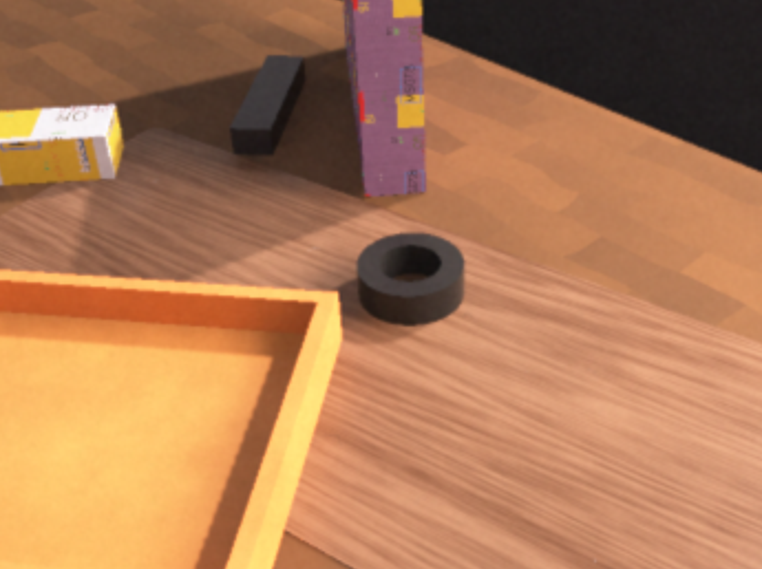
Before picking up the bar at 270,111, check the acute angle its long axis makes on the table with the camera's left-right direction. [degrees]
82

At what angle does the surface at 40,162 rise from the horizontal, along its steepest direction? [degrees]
90

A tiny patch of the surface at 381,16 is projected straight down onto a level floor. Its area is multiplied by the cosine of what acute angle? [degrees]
90

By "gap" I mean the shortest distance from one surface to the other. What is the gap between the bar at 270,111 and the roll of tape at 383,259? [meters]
0.142

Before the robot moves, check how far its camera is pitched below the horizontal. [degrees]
37

